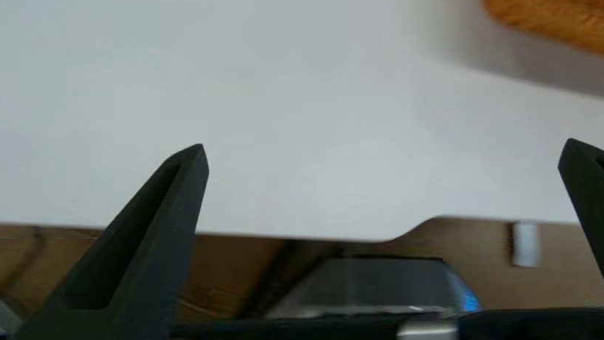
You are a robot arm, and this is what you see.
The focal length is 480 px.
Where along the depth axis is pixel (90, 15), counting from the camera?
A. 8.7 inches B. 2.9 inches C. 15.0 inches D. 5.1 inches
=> C. 15.0 inches
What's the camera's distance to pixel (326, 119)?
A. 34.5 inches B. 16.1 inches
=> B. 16.1 inches
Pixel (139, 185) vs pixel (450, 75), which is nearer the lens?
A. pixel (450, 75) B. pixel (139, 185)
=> B. pixel (139, 185)
